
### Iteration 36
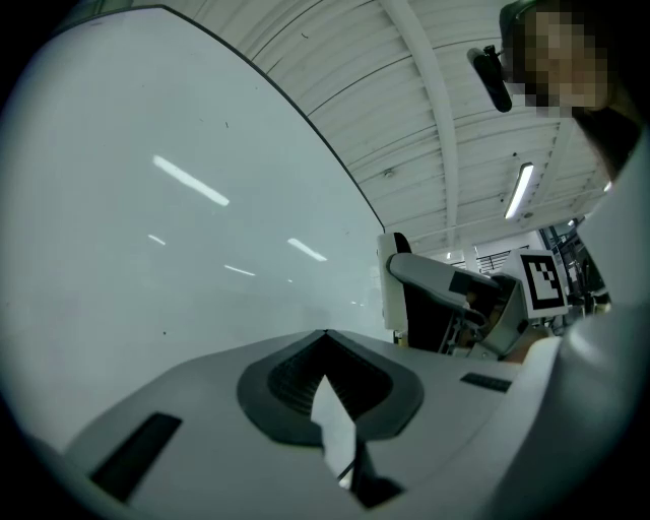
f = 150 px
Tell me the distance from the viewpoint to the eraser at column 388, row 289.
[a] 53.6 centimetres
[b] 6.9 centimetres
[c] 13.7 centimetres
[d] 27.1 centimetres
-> c
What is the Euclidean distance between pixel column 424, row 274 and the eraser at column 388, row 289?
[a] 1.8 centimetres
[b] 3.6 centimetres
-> b
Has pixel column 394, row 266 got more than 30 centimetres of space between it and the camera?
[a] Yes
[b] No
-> b
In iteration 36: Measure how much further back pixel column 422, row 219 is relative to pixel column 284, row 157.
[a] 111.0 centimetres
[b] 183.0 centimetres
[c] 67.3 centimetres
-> b
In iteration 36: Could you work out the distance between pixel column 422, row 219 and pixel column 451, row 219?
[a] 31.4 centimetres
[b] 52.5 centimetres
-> b

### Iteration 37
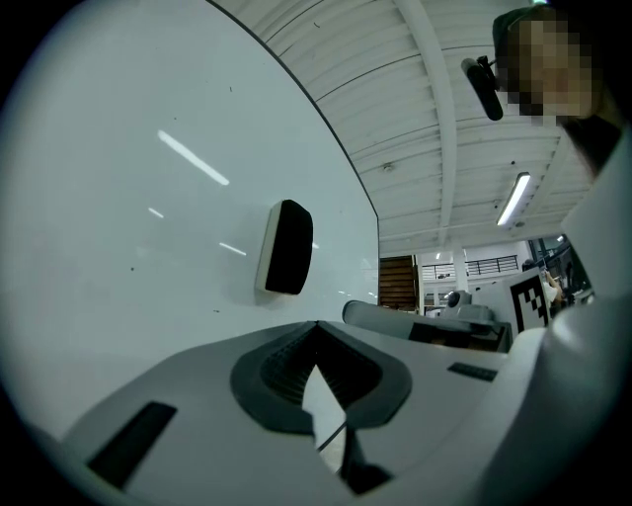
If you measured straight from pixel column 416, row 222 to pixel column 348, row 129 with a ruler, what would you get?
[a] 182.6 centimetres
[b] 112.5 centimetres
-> a
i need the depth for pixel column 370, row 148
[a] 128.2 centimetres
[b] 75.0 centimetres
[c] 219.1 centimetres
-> a
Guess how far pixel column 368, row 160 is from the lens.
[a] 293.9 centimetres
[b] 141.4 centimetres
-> b
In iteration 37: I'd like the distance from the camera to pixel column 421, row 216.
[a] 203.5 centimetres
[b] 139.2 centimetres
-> a
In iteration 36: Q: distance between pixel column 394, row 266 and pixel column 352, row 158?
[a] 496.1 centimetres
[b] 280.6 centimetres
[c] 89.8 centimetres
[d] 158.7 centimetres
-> d
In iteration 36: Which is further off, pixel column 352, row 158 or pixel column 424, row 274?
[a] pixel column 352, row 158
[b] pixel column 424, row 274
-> a
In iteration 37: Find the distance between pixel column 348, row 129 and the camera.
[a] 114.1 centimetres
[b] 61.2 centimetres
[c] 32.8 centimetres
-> a
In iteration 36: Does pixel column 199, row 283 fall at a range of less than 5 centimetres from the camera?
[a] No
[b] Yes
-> a
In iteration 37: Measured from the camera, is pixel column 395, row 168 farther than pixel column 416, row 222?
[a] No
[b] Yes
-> a
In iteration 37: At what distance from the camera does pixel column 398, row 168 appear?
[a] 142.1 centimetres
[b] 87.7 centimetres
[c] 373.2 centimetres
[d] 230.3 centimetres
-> a
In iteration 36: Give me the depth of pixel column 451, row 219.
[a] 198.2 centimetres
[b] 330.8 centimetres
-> a
